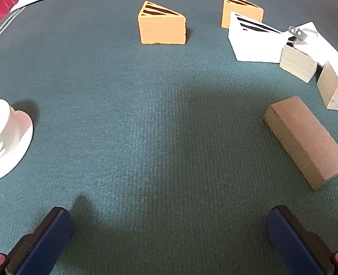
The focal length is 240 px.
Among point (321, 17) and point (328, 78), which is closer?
point (328, 78)

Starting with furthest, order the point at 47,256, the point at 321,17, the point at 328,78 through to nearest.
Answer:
the point at 321,17
the point at 328,78
the point at 47,256

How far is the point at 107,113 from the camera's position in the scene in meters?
0.156

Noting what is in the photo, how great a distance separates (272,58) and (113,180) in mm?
159

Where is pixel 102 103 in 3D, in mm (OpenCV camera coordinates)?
(-47, -24, 162)

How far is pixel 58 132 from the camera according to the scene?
0.485 feet

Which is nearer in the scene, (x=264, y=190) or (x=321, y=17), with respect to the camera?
(x=264, y=190)

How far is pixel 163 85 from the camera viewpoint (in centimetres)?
17.1

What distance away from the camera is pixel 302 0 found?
302 mm

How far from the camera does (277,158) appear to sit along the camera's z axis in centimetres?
12.9

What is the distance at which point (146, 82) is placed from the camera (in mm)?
174

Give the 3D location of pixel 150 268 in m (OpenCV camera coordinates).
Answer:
(-0.008, 0.059, 0.097)

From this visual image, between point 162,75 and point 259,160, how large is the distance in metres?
0.096

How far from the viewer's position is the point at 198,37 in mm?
214

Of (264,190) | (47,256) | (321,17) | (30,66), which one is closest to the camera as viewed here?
(47,256)

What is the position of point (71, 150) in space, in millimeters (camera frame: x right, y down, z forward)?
(-60, 8, 139)

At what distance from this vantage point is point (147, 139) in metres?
0.142

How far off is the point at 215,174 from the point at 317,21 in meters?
0.284

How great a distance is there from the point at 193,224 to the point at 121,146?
6.2 centimetres

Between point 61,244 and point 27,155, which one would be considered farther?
point 27,155

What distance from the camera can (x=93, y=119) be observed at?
153mm

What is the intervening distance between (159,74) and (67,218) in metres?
0.123

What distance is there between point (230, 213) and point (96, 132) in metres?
0.093
